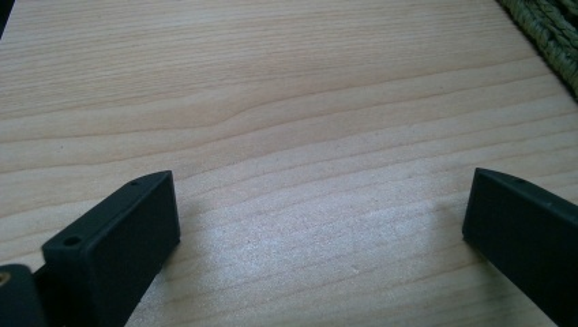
**Check whether the point at <312, 160> lies at a greater depth than the point at <334, 19>.**
no

**From where this photo was taken, how far away is the point at <25, 93>?**
125 mm

**how far away is the point at <525, 143> from the point at <312, 160>**
87 mm

**The point at <51, 183> is how far from the camera?**
108 mm

**From where this photo was taken, how far away is the point at <525, 143>?**
118 mm

**what is the distance from camera to the point at <316, 196> minus the distance to the point at <161, 192>**
32 mm

